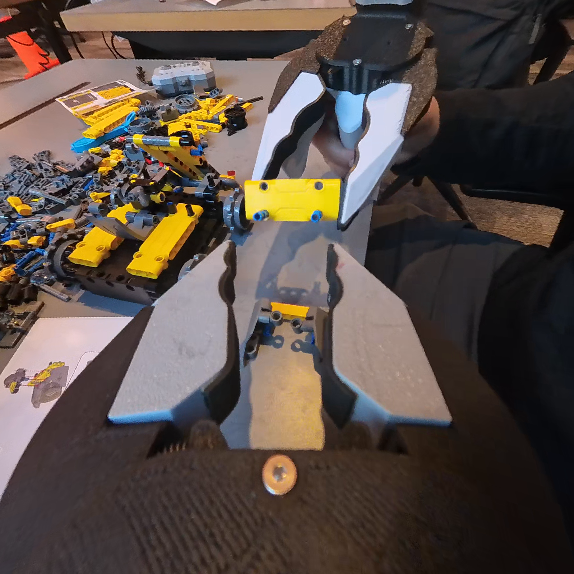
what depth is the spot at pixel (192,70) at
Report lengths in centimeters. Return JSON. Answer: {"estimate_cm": 46.5}
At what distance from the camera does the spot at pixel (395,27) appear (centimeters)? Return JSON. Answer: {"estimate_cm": 18.6}
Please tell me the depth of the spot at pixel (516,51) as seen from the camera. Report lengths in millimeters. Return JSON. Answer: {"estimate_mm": 728}
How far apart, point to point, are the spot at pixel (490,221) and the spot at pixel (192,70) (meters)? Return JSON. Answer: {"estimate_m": 1.280}
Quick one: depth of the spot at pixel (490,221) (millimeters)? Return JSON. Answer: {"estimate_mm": 1231}
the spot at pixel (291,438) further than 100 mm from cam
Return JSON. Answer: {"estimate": true}
